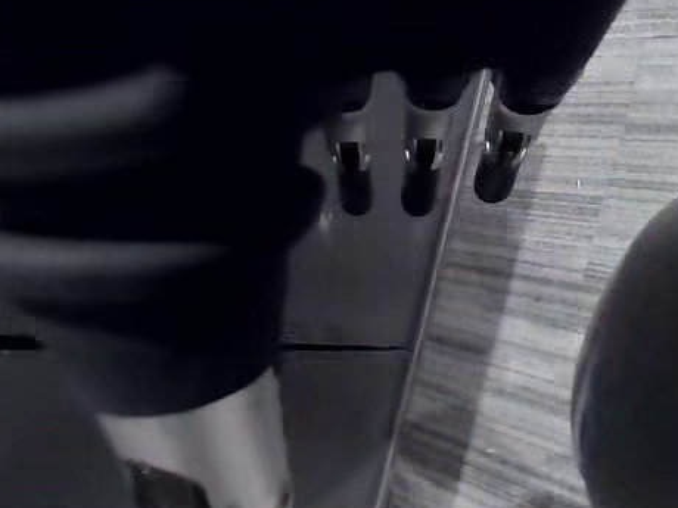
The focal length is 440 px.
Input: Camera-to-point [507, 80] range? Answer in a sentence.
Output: Point [507, 80] is at a depth of 0.089 m.
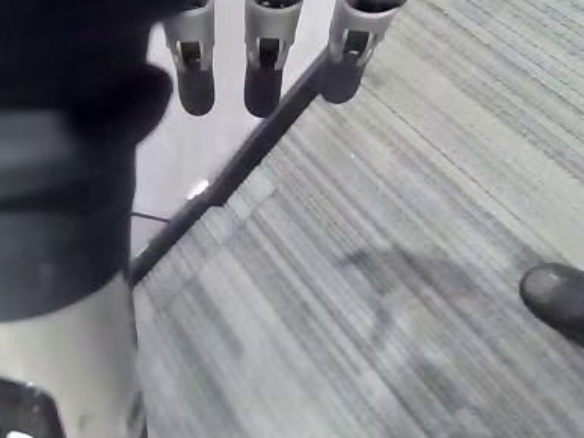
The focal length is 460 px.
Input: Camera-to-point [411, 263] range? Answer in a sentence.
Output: Point [411, 263] is at a depth of 0.665 m.
